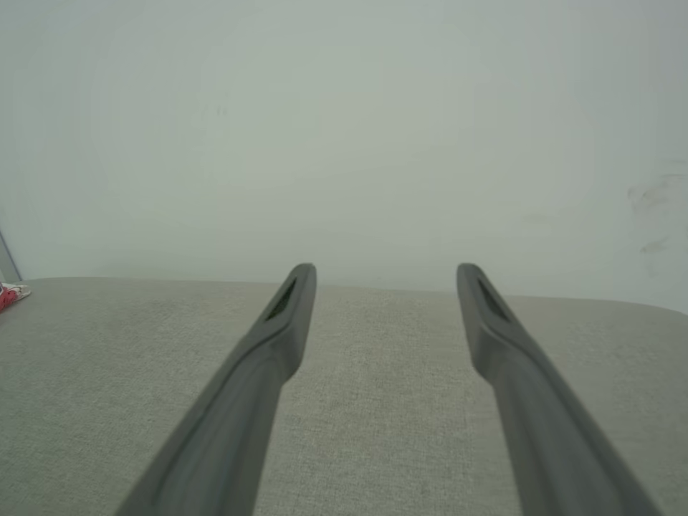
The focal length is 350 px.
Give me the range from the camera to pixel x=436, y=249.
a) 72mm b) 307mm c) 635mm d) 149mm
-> c)
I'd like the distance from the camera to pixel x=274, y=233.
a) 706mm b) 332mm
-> a)
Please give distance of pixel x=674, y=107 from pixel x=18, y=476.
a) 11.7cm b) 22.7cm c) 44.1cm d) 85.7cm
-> d)
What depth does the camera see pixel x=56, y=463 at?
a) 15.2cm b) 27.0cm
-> b)
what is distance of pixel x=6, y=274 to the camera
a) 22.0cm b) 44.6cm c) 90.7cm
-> c)
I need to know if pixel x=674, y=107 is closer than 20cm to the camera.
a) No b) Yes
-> a)
